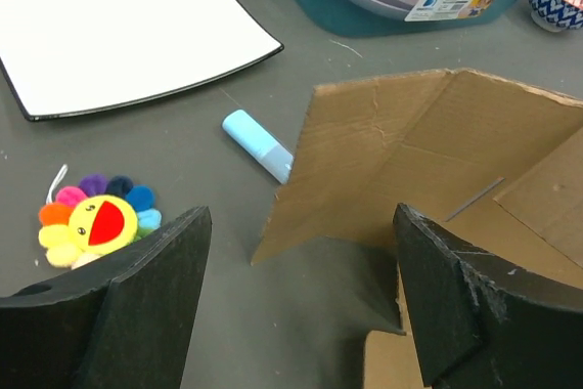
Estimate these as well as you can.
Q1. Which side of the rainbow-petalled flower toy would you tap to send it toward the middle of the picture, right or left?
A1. Left

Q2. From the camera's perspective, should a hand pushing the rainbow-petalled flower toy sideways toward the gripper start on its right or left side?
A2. Left

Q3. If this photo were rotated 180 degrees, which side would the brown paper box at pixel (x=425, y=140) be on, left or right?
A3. Left

